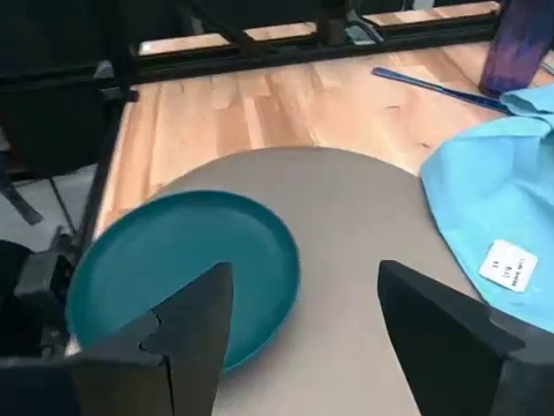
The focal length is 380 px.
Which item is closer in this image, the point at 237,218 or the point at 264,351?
the point at 264,351

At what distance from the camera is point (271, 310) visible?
0.31 metres

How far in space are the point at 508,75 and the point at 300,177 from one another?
0.34 m

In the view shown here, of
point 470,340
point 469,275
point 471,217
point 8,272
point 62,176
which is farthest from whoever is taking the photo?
point 62,176

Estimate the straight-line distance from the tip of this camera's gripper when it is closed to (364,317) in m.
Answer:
0.23

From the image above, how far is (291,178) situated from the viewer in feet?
1.46

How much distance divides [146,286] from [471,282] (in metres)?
0.29

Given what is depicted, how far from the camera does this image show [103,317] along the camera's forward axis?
31.7cm

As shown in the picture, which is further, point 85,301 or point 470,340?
point 85,301

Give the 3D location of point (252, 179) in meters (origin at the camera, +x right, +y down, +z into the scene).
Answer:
(-0.030, -0.034, 0.446)

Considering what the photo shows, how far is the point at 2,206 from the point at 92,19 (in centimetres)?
140.7

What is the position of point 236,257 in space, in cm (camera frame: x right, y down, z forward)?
(-3.9, 4.7, 35.7)

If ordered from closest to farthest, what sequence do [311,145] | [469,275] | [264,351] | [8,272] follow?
[264,351], [469,275], [311,145], [8,272]

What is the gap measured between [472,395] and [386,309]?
0.04 metres

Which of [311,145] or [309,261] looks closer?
[309,261]

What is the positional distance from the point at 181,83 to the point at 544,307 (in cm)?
58.0

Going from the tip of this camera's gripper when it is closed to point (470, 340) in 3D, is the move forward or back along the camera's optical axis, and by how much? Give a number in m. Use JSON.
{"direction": "back", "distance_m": 0.044}

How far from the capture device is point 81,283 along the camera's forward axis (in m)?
0.33

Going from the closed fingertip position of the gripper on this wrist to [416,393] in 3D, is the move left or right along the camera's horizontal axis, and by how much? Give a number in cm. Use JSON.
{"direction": "right", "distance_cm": 2.4}

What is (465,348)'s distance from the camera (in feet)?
0.22

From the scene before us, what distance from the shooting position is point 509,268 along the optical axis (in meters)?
0.34

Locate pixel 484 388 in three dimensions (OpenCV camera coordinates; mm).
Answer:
(35, 30, 63)

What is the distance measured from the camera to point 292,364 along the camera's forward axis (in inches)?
11.35

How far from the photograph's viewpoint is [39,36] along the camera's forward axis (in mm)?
1180

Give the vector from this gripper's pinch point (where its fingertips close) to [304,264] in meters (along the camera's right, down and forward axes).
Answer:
(0.017, 0.034, 0.247)

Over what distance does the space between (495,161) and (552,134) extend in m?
0.08

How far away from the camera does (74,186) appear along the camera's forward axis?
1660 mm
